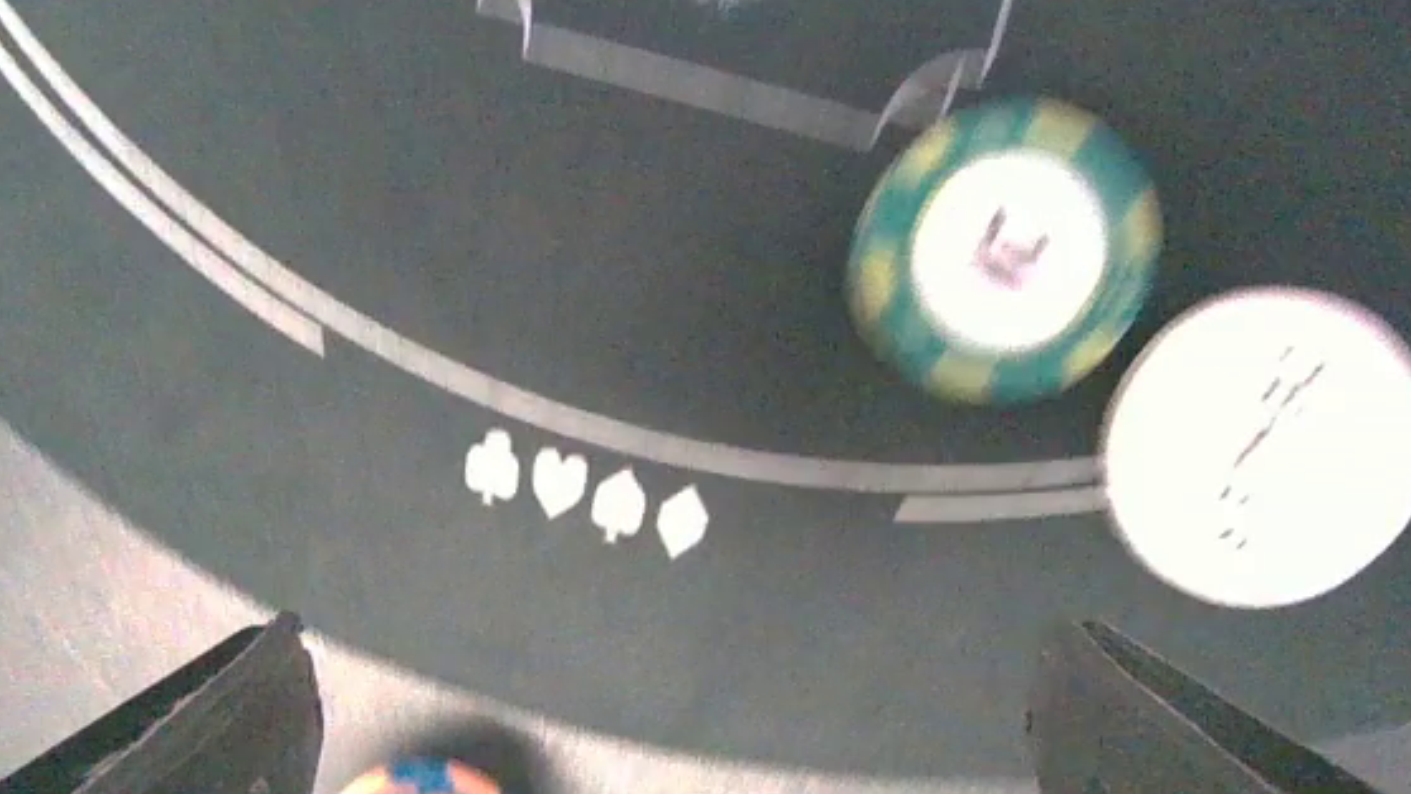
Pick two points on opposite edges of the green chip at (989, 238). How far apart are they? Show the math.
Physical size ≈ 4.0 cm
Edges: (894, 165), (1119, 338)
Size in pixels = sqrt((1119 - 894)^2 + (338 - 165)^2) = 284 px
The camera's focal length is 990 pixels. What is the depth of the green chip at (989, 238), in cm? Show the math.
Distance from the camera = focal length * physical size / size in pixels = 990 * 4.0 / 284 = 13.9 cm
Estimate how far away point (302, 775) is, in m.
0.093
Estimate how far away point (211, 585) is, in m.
0.172
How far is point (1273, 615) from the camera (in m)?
0.157
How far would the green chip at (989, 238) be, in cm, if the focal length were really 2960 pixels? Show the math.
Distance from the camera = focal length * physical size / size in pixels = 2960 * 4.0 / 284 = 41.7 cm
